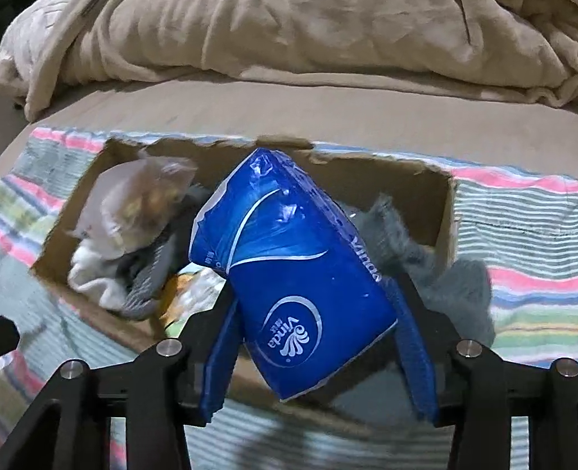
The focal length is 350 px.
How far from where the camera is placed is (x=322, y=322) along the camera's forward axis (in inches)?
3.89

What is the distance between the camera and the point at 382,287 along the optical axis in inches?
3.91

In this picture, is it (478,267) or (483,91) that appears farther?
(483,91)

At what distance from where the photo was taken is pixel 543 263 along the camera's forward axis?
0.19m

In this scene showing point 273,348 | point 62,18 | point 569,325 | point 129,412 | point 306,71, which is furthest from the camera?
point 62,18

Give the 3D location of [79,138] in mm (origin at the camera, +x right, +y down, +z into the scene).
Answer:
(-265, -111, 364)

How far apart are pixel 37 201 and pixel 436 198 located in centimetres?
44.6

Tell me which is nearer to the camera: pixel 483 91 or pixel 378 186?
pixel 378 186

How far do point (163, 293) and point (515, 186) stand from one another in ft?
0.81

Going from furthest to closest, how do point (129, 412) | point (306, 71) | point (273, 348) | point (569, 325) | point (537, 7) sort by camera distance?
point (306, 71) → point (537, 7) → point (569, 325) → point (273, 348) → point (129, 412)

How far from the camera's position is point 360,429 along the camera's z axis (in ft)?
0.35

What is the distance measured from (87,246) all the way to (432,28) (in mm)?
359

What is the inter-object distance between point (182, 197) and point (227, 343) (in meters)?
0.15

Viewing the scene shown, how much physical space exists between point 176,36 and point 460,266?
454 mm

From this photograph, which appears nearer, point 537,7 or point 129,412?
point 129,412

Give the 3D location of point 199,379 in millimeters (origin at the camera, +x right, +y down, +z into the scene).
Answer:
(-21, 34, 74)

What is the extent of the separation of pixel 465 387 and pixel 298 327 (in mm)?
51

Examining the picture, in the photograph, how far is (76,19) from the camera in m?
0.42

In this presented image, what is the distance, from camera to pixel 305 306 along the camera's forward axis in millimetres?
100

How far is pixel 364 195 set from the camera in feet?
0.61

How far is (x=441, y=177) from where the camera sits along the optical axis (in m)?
0.16

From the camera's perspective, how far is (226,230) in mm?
113

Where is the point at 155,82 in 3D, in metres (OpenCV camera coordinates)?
(-0.218, -0.234, 0.484)
